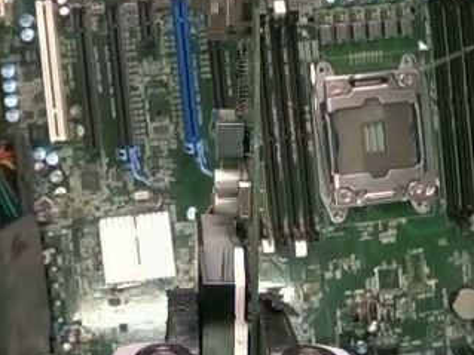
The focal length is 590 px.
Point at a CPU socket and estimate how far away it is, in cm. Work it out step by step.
Position in the image: (370, 115)
Endpoints: (366, 73), (380, 203)
Apparent size = √((380 - 366)² + (203 - 73)²) = 131 px
Physical size ≈ 8.4 cm
Distance from the camera = focal length × physical size / apparent size = 590 × 8.4 / 131 = 37.8 cm
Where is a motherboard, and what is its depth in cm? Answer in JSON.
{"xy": [373, 63], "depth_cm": 37.6}
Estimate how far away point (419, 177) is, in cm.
37.5
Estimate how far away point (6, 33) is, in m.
0.36
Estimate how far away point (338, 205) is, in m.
0.37
